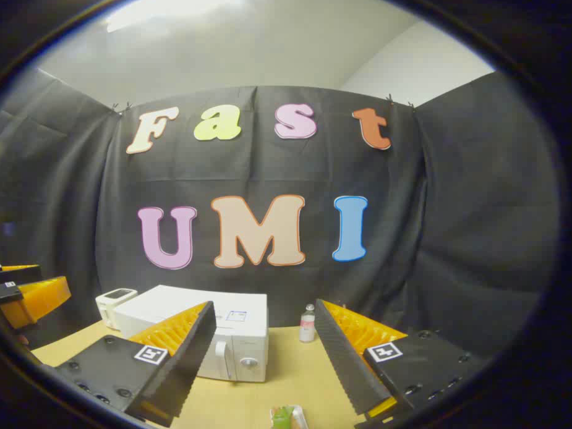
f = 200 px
(1) The small bottle near (307, 324) farther than the microwave oven near (219, 336) by?
Solution: 10.1 inches
(2) Between point (124, 334) and point (341, 292), which is at greater depth?
Solution: point (341, 292)
(3) Distance from camera to point (148, 208): does it exceed 62 inches?
Solution: no
(4) Tell me the distance between the camera and point (192, 192).
Solution: 27.2 inches
(5) What's the depth of point (263, 204) in this frame?
Solution: 28.4 inches
(6) Depth of point (420, 238) from the viewer?
Solution: 30.9 inches
(7) Report the depth value at point (355, 184).
Solution: 30.5 inches
